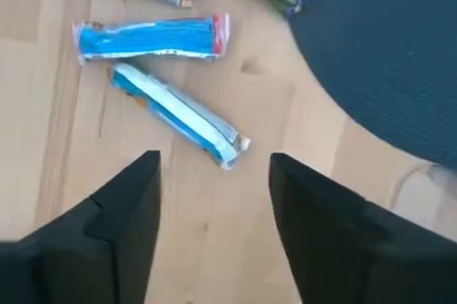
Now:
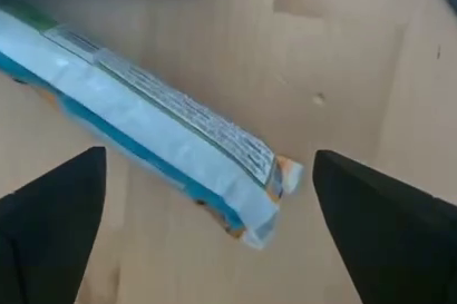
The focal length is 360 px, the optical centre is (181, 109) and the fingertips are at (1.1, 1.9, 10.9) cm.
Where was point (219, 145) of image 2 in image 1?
[215, 126]
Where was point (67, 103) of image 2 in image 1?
[153, 104]
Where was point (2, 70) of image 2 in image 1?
[125, 89]
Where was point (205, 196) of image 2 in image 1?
[207, 146]
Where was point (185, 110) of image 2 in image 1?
[202, 111]
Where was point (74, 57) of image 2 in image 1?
[159, 86]
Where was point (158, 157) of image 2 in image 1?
[190, 128]
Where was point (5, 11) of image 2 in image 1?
[131, 66]
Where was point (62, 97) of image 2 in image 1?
[152, 101]
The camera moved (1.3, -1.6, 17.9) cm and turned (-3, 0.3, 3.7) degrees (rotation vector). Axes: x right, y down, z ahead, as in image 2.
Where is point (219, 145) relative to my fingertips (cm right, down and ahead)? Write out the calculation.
In image 1: (215, 126)
Lens distortion: small
Without the rotation = (215, 126) rotated by (3, -0.3, -3.7) degrees = (213, 105)
Parallax in y = 105 - 145 = -40 px
Pixels from centre = 105 - 109 = -4 px
Depth = (focal length * move down - pixels from centre * move ahead) / parallax = (360 * (-1.6) - (-4) * 17.9) / (-40) = (-576 - (-71.6)) / (-40) = -504.4 / (-40) = 12.6 cm
Right of the camera = (x - centre x) * depth / focal length = (219 - 181) * 12.6 / 360 = 1.3 cm
Down from the camera = (y - centre y) * depth / focal length = (145 - 109) * 12.6 / 360 = 1.3 cm
Offset = (right, down, depth) - fingertips = (1.3, 1.3, 12.6) - (1.1, 1.9, 10.9) = (0.2, -0.6, 1.7) cm
Between the fingers? no
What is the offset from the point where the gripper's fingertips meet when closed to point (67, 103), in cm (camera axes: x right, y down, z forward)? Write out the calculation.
In image 1: (153, 104)
Lens distortion: small
Without the rotation = (153, 104) rotated by (3, -0.3, -3.7) degrees = (150, 87)
Parallax in x = 150 - 67 = 83 px
Pixels from centre = 150 - 181 = -31 px
Depth = (focal length * move right - pixels from centre * move ahead) / parallax = (360 * 1.3 - (-31) * 17.9) / 83 = (468 - (-554.9)) / 83 = 1022.9 / 83 = 12.3 cm
Right of the camera = (x - centre x) * depth / focal length = (67 - 181) * 12.3 / 360 = -3.9 cm
Down from the camera = (y - centre y) * depth / focal length = (103 - 109) * 12.3 / 360 = -0.2 cm
Offset = (right, down, depth) - fingertips = (-3.9, -0.2, 12.3) - (1.1, 1.9, 10.9) = (-5.0, -2.1, 1.4) cm
Between the fingers? no
